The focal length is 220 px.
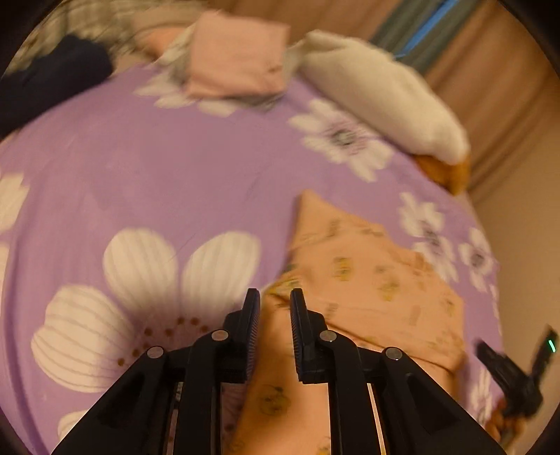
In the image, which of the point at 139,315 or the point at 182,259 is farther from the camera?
the point at 182,259

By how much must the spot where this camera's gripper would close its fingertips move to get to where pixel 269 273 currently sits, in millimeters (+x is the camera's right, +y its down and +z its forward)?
(-8, -5, 61)

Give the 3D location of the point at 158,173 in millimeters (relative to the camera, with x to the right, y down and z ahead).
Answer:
(-129, -71, 196)

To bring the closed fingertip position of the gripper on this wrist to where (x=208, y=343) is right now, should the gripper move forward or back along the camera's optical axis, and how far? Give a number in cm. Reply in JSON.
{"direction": "back", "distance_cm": 5.9}

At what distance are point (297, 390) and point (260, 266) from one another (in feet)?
0.36

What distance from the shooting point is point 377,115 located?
0.40 metres

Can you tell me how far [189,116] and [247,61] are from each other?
187 mm

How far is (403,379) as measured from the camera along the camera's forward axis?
51 millimetres

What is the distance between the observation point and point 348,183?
34.9 cm

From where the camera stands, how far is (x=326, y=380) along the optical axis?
0.214ft

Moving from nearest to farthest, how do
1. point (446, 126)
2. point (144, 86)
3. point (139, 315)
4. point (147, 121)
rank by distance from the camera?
point (139, 315)
point (147, 121)
point (144, 86)
point (446, 126)

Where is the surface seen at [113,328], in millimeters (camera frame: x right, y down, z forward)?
(-116, 62, 108)

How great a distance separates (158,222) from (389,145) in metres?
0.52

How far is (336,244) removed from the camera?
0.24 meters

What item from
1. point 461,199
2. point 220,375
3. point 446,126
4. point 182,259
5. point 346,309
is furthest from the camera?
point 461,199

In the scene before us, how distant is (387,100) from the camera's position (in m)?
0.36

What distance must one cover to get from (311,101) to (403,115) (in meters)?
0.22

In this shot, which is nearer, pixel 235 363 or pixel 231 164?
pixel 235 363

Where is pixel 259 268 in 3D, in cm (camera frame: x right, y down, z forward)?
(-1.7, 2.6, 18.9)

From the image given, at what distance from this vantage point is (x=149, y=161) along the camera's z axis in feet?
0.65

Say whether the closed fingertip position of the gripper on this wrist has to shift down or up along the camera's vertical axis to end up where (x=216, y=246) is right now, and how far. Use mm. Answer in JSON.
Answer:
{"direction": "up", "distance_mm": 29}

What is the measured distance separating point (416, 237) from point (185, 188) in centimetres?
40.8

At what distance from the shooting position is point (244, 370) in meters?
0.06

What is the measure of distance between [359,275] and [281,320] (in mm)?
115

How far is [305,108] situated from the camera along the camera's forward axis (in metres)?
0.43

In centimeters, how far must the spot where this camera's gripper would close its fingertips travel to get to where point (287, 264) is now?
7.2

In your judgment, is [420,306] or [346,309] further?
[420,306]
